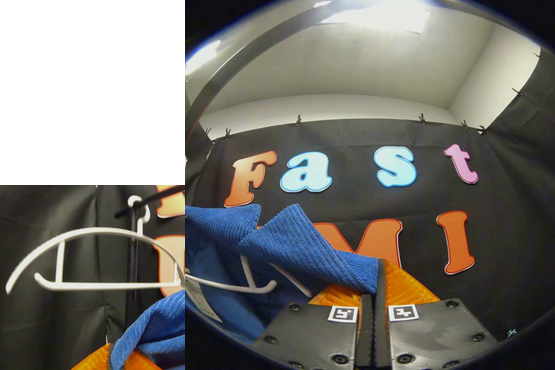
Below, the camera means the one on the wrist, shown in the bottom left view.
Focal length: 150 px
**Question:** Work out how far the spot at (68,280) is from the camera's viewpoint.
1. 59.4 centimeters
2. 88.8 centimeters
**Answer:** 1

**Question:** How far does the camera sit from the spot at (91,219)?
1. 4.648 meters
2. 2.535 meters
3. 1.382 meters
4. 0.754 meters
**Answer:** 4

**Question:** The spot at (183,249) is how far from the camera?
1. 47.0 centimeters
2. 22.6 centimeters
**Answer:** 1

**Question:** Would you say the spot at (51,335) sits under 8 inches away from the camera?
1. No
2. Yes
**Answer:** 1

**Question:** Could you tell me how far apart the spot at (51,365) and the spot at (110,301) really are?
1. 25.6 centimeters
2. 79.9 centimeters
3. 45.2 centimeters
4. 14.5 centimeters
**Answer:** 3

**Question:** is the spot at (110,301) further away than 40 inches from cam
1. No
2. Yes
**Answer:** 1

